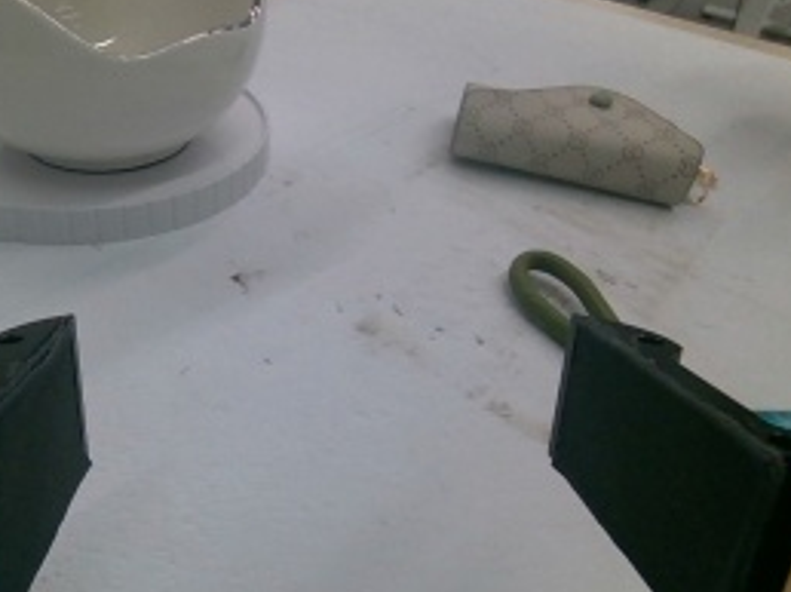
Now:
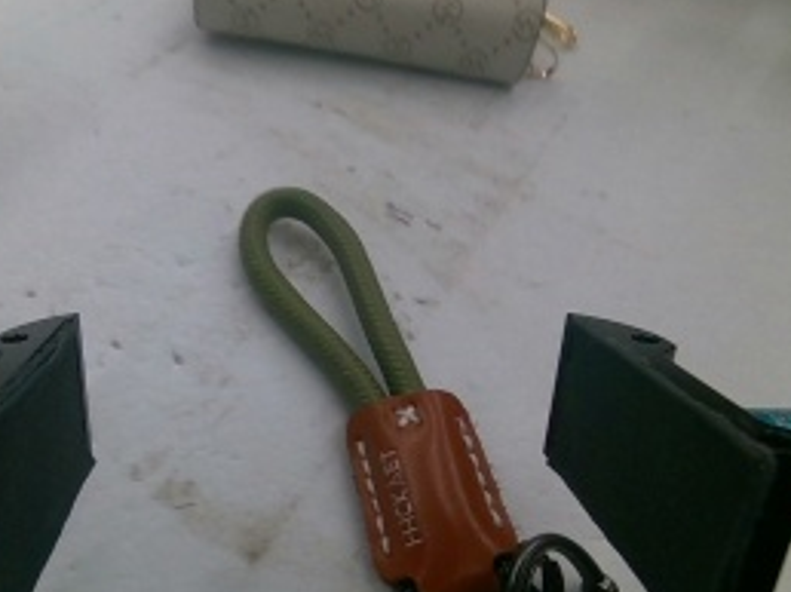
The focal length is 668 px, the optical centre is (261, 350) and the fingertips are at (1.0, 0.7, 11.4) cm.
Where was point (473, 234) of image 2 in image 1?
[660, 293]
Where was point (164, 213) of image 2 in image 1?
[450, 260]
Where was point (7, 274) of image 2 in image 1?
[361, 284]
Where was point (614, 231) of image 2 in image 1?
[761, 301]
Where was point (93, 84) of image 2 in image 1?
[383, 182]
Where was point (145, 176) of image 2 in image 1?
[433, 239]
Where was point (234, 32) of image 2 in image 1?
[476, 158]
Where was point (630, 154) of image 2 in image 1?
[767, 257]
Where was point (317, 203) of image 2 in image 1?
[561, 261]
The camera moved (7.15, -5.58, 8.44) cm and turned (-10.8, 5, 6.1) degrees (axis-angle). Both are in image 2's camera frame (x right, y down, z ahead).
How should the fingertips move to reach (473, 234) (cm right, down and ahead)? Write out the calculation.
Match in image 1: (660, 293)
Lens distortion: small
Without the rotation = (660, 293) rotated by (10.8, -5, -6.1) degrees = (584, 129)
Shift in x = 584 - 473 = 111 px
Pixels from centre = 584 - 261 = 323 px
Depth = (focal length * move right - pixels from centre * move ahead) / shift = (668 * 7.15 - 323 * 8.44) / 111 = (4776.2 - 2726.12) / 111 = 2050.08 / 111 = 18.5 cm
Right of the camera = (x - centre x) * depth / focal length = (473 - 261) * 18.5 / 668 = 5.9 cm
Down from the camera = (y - centre y) * depth / focal length = (234 - 350) * 18.5 / 668 = -3.2 cm
Offset = (right, down, depth) - fingertips = (5.9, -3.2, 18.5) - (1.0, 0.7, 11.4) = (4.9, -3.9, 7.1) cm
If I closed now, would that point be between the fingertips? no
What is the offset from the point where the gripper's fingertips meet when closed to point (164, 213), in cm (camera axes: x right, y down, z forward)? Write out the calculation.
Match in image 1: (450, 260)
Lens distortion: small
Without the rotation = (450, 260) rotated by (10.8, -5, -6.1) degrees = (378, 113)
Shift in x = 378 - 164 = 214 px
Pixels from centre = 378 - 261 = 117 px
Depth = (focal length * move right - pixels from centre * move ahead) / shift = (668 * 7.15 - 117 * 8.44) / 214 = (4776.2 - 987.48) / 214 = 3788.72 / 214 = 17.7 cm
Right of the camera = (x - centre x) * depth / focal length = (164 - 261) * 17.7 / 668 = -2.6 cm
Down from the camera = (y - centre y) * depth / focal length = (213 - 350) * 17.7 / 668 = -3.6 cm
Offset = (right, down, depth) - fingertips = (-2.6, -3.6, 17.7) - (1.0, 0.7, 11.4) = (-3.6, -4.3, 6.3) cm
If I closed now, would that point be between the fingertips? no
